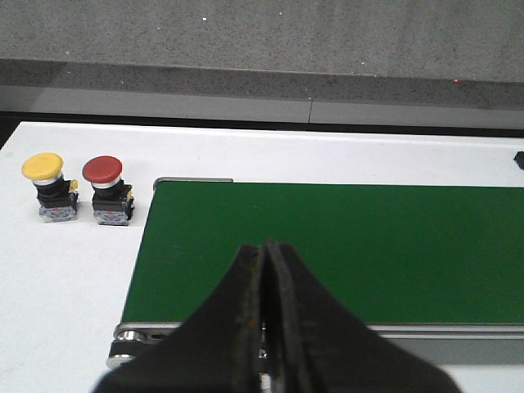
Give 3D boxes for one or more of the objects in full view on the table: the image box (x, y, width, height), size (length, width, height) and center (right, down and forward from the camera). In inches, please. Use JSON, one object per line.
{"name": "black plastic part", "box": [93, 180, 39, 31], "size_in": [1.6, 0.8, 2.1], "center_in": [-6.2, 0.4, 17.1]}
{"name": "black plastic part", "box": [35, 176, 36, 32], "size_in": [1.3, 0.7, 2.1], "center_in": [-8.6, 0.2, 17.2]}

